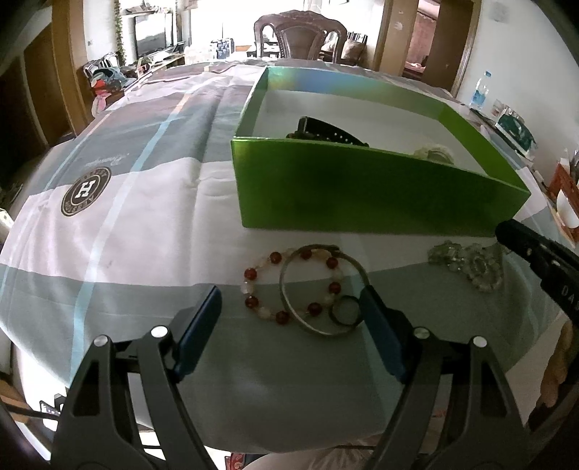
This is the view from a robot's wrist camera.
For point (284,119) and point (364,359), which is farther from the camera?
Answer: Point (284,119)
Which would the camera see as farther away: point (130,190) or point (148,244)?
Answer: Point (130,190)
For point (247,41) and point (447,107), which is farther from the camera?
Answer: Point (247,41)
Depth estimate for point (314,253), please.
Answer: 0.151 meters
